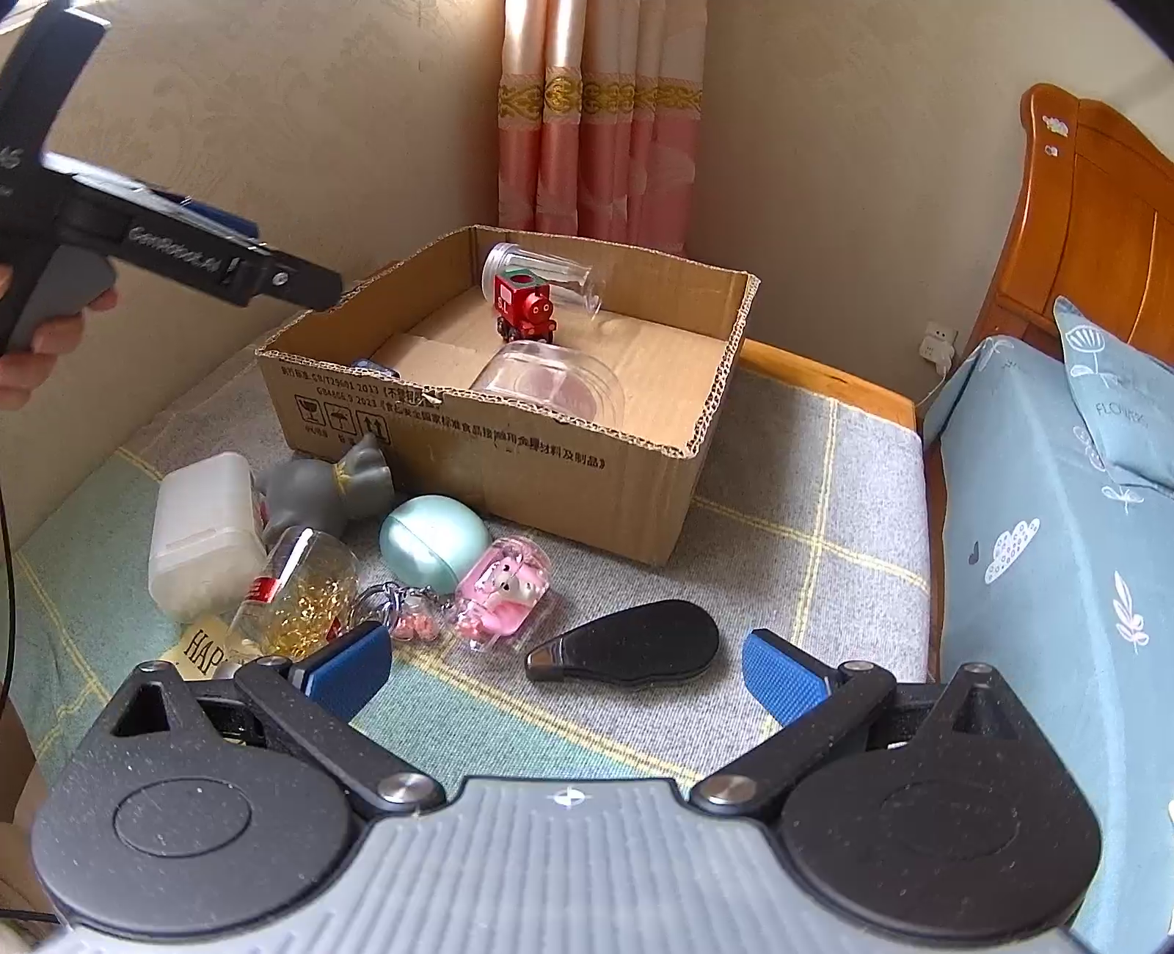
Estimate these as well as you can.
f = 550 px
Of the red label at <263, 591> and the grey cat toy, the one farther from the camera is the grey cat toy.
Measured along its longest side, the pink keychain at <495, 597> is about 5.4 centimeters.
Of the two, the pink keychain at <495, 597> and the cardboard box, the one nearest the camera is the pink keychain.
